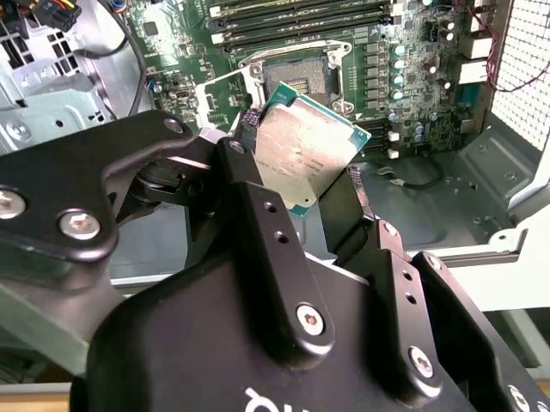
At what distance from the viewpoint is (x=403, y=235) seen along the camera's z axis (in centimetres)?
27.7

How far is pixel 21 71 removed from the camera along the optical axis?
0.26 metres

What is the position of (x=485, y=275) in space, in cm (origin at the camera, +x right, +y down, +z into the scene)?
(15.8, 5.2, 25.1)

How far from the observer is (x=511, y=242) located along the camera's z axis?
0.770 ft

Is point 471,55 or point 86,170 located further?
point 471,55

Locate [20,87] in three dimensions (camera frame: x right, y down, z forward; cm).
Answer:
(-19.1, -8.9, 25.4)

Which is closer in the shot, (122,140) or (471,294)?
(122,140)

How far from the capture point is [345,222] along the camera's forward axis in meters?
0.14

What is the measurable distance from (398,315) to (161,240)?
10.62 inches

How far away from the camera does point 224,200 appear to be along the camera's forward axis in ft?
0.32

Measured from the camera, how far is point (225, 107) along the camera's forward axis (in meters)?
0.34

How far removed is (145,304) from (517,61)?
11.88 inches

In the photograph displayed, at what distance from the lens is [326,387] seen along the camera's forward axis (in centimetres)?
6.3

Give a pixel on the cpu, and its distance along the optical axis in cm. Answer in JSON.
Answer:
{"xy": [305, 154], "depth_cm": 14.9}

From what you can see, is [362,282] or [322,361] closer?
[322,361]

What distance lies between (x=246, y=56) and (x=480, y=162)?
0.728 ft

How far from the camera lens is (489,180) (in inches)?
10.36

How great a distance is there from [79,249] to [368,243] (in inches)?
3.60
